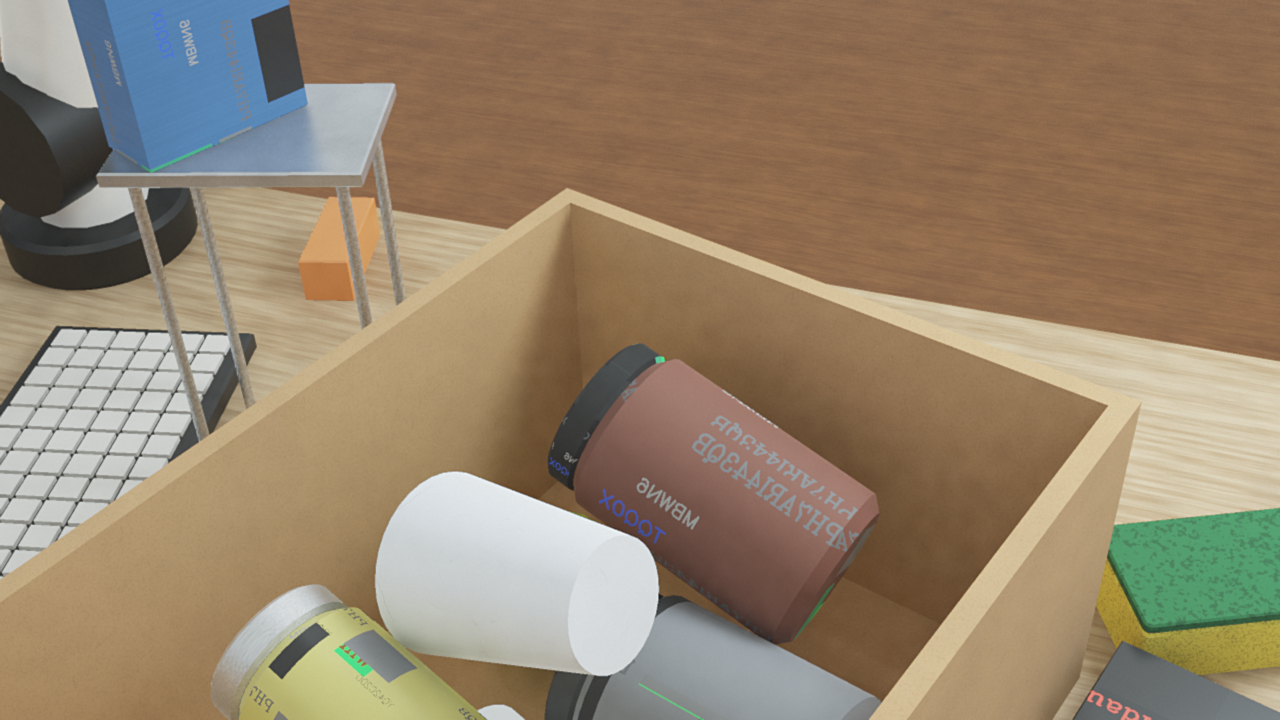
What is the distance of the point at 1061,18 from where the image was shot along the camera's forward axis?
9.466ft

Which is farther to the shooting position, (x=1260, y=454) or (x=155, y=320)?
(x=155, y=320)

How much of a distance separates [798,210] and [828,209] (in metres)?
0.048

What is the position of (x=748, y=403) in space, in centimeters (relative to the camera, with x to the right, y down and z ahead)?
(5.4, 2.2, 73.4)

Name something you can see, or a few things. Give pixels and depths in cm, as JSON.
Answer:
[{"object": "block", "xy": [331, 254], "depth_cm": 95.9}, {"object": "cup", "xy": [512, 580], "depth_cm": 52.0}]

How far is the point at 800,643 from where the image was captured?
72.5 cm

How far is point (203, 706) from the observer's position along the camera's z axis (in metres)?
0.645

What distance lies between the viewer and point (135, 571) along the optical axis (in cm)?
58.3

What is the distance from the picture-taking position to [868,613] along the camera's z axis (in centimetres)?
73.9

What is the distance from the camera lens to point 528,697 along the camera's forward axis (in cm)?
70.4

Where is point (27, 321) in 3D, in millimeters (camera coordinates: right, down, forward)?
(-399, -25, 966)

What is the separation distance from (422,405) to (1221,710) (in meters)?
0.384

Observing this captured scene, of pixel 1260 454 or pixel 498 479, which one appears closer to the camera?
pixel 498 479

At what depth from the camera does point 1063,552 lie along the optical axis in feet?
1.909

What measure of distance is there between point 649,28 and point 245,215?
1.950 meters

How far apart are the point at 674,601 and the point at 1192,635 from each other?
246 mm

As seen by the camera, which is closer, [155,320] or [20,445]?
[20,445]

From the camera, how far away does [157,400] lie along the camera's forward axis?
869mm
